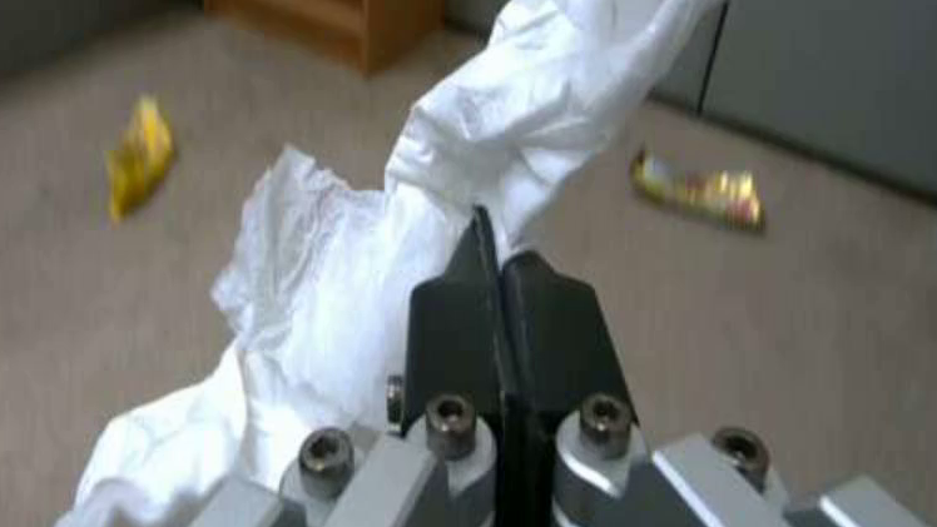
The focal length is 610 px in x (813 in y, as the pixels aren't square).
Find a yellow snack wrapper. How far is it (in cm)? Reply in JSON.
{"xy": [142, 159], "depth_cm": 81.3}
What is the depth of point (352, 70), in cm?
112.2
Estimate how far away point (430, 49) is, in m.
1.232
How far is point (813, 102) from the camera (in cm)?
104.6
